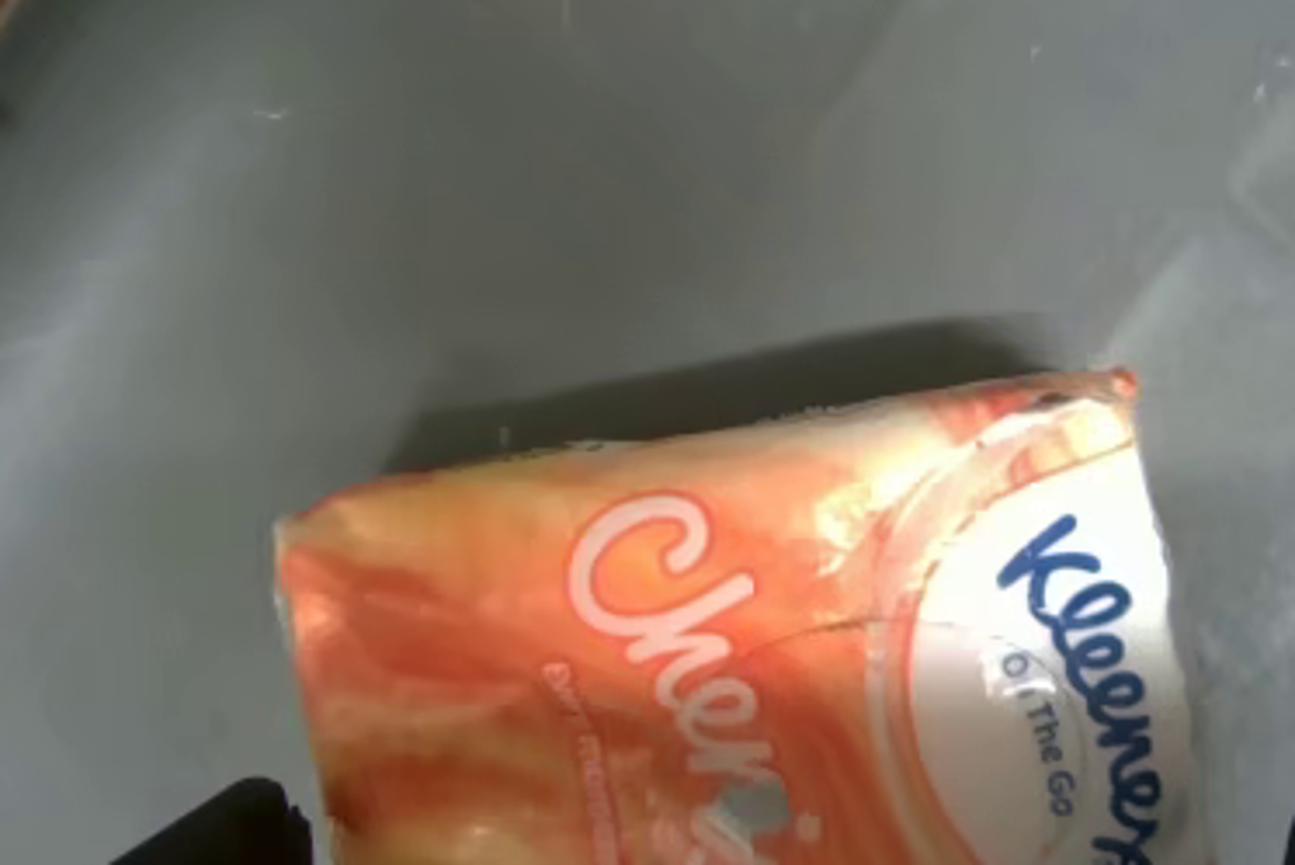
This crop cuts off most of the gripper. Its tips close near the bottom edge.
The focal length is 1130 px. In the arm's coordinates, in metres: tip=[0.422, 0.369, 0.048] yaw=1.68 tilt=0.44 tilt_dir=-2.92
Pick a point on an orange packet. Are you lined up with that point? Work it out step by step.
Orange packet: at (748, 717)
Where the gripper would land: (745, 842)
Offset right in the picture ≈ 0.000 m
Offset up in the picture ≈ 0.012 m
Picture right, in the arm's axes = (cos(yaw), sin(yaw)) = (cos(1.68), sin(1.68)) = (-0.109, 0.994)
Picture up, in the arm's axes = (-sin(yaw), cos(yaw)) = (-0.994, -0.109)
Move = offset right × picture right + offset up × picture up = 0.000 × (-0.109, 0.994) + 0.012 × (-0.994, -0.109) = (-0.012, -0.001) m
Target = tip + move = (0.422, 0.369) + (-0.012, -0.001) = (0.410, 0.368) m
Length of the move = √((-0.012)² + (-0.001)²) = 0.012 m
Lined up (within 0.02 m)? 0.012 < 0.02, so yes
